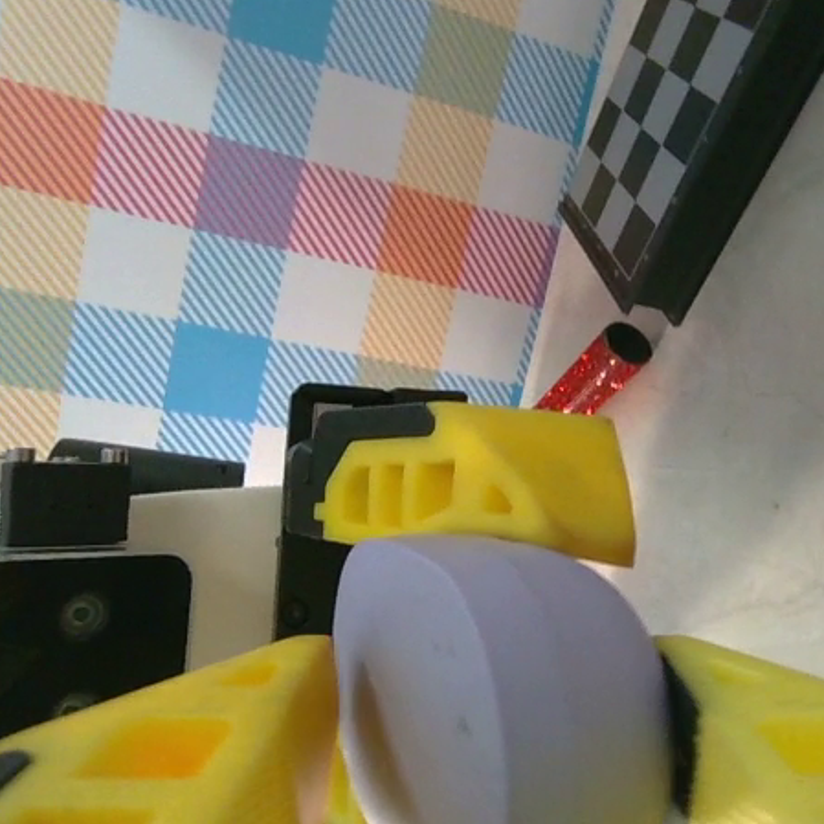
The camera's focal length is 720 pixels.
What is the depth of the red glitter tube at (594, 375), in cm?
53.6
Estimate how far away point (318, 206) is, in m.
0.70
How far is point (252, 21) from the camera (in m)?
0.65
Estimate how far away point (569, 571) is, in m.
0.09
